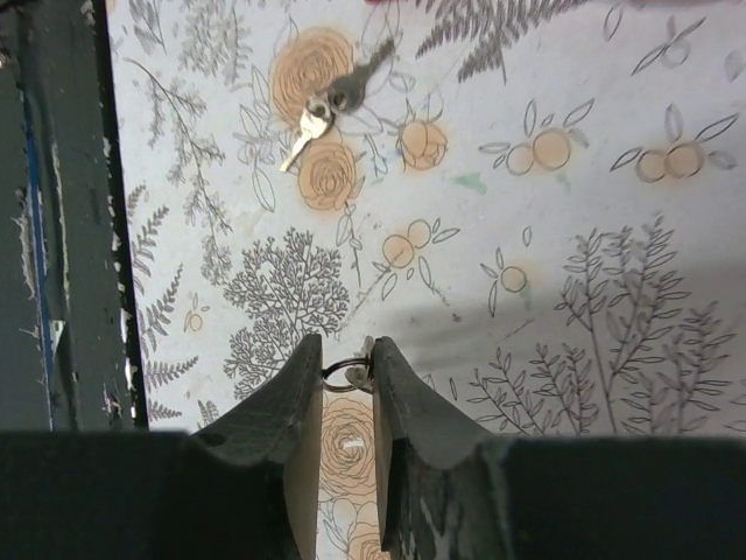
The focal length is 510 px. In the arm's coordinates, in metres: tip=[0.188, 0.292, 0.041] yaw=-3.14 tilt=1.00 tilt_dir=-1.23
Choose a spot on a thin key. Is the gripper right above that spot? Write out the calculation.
Thin key: pixel (345, 90)
Where the gripper would land: (398, 339)
Error right in the picture ~ -0.020 m
Error up in the picture ~ 0.095 m
Picture right, in the arm's axes = (cos(yaw), sin(yaw)) = (cos(-3.14), sin(-3.14)) = (-1.000, -0.002)
Picture up, in the arm's axes = (-sin(yaw), cos(yaw)) = (0.002, -1.000)
Move = error right * picture right + error up * picture up = -0.020 * (-1.000, -0.002) + 0.095 * (0.002, -1.000) = (0.020, -0.095) m
New position = tip + move = (0.188, 0.292) + (0.020, -0.095) = (0.208, 0.197) m
Length of the move = sqrt(0.020**2 + (-0.095)**2) = 0.097 m
Lined up (within 0.02 m)? 0.097 >= 0.02, so no
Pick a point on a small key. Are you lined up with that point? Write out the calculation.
Small key: pixel (317, 116)
Where the gripper would land: (398, 339)
Error right in the picture ~ -0.032 m
Error up in the picture ~ 0.087 m
Picture right, in the arm's axes = (cos(yaw), sin(yaw)) = (cos(-3.14), sin(-3.14)) = (-1.000, -0.002)
Picture up, in the arm's axes = (-sin(yaw), cos(yaw)) = (0.002, -1.000)
Move = error right * picture right + error up * picture up = -0.032 * (-1.000, -0.002) + 0.087 * (0.002, -1.000) = (0.032, -0.087) m
New position = tip + move = (0.188, 0.292) + (0.032, -0.087) = (0.220, 0.205) m
Length of the move = sqrt(0.032**2 + (-0.087)**2) = 0.093 m
Lined up (within 0.02 m)? 0.093 >= 0.02, so no
